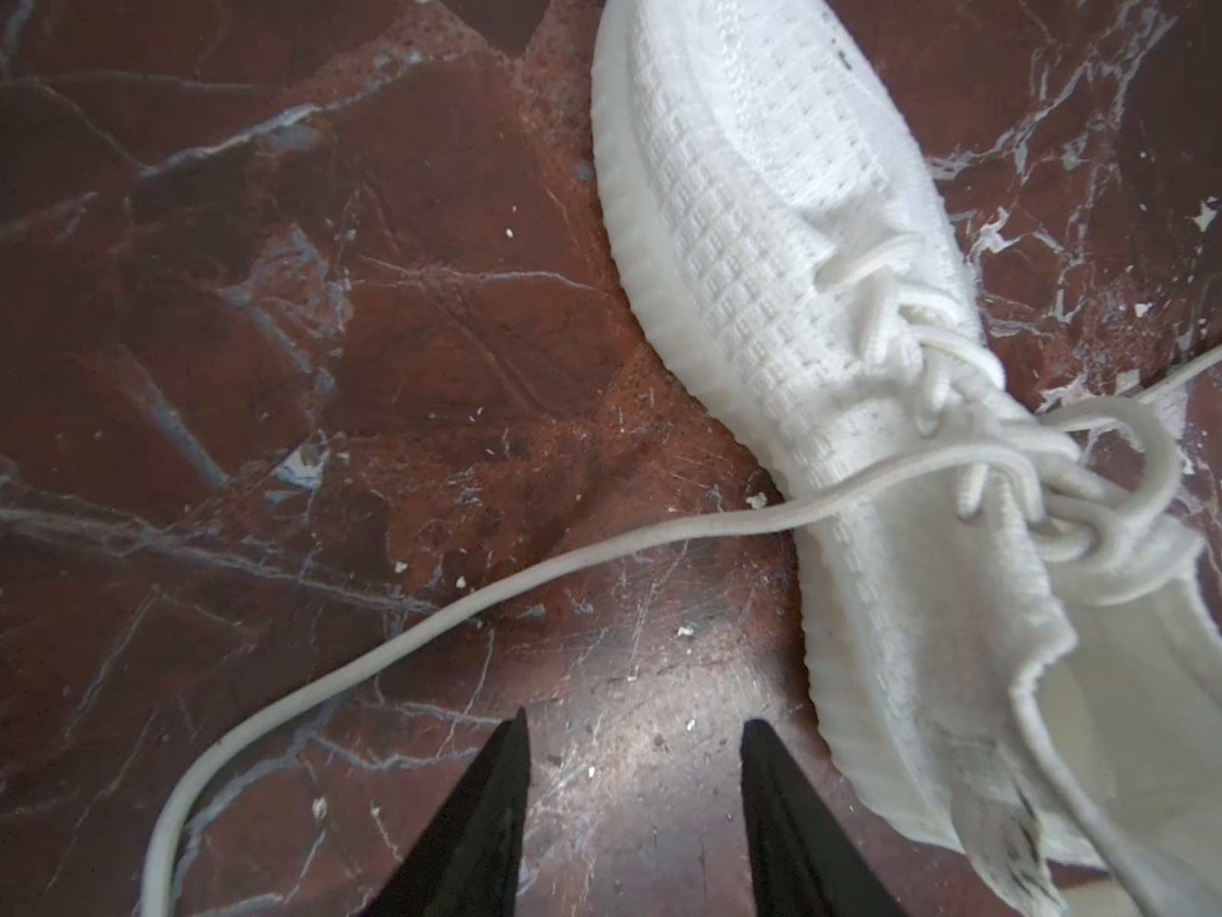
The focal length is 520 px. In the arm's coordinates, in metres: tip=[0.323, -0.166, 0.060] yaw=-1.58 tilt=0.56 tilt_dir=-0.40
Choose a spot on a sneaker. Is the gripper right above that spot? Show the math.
Sneaker: pixel (950, 676)
Where the gripper would land: (586, 660)
Offset right in the picture ≈ 0.072 m
Offset up in the picture ≈ 0.008 m, after correcting for the viewing angle (in raw pixels, the point is below the landing spot)
Picture right, in the arm's axes = (cos(yaw), sin(yaw)) = (cos(-1.58), sin(-1.58)) = (-0.009, -1.000)
Picture up, in the arm's axes = (-sin(yaw), cos(yaw)) = (1.000, -0.009)
Move = offset right × picture right + offset up × picture up = 0.072 × (-0.009, -1.000) + 0.008 × (1.000, -0.009) = (0.007, -0.072) m
Target = tip + move = (0.323, -0.166) + (0.007, -0.072) = (0.330, -0.238) m
Distance to move = √(0.007² + (-0.072)²) = 0.072 m
Lined up (within 0.02 m)? 0.072 ≥ 0.02, so no
